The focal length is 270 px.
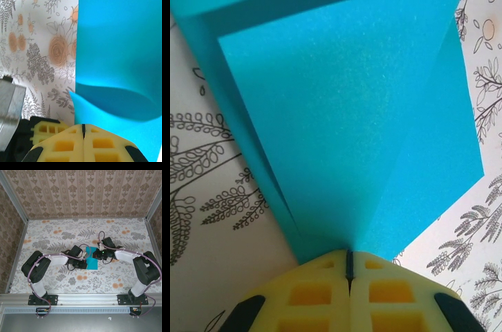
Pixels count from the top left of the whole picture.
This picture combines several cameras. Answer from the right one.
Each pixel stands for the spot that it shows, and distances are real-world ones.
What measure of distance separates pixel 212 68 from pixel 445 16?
0.286 feet

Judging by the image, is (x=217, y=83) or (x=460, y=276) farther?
(x=460, y=276)

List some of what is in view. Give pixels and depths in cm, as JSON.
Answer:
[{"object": "sheet", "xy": [348, 124], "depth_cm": 8.6}]

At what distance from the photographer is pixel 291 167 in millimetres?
78

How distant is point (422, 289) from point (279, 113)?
0.191 feet

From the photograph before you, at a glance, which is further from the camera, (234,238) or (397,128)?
(397,128)

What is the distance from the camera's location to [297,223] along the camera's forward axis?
0.08 metres

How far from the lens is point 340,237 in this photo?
0.299ft

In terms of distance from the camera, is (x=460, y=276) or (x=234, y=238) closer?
(x=234, y=238)

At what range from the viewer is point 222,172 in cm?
7.0

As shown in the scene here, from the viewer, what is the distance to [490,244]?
14.7 centimetres

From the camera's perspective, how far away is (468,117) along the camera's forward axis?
0.389 ft

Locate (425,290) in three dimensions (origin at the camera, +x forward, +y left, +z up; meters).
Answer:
(0.063, -0.021, -0.030)

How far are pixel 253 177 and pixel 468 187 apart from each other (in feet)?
0.33

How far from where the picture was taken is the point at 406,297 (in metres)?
0.07

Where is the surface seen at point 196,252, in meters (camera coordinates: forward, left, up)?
(0.070, 0.036, -0.022)

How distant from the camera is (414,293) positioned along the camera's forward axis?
6.4 cm

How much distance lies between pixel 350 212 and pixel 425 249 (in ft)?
0.16
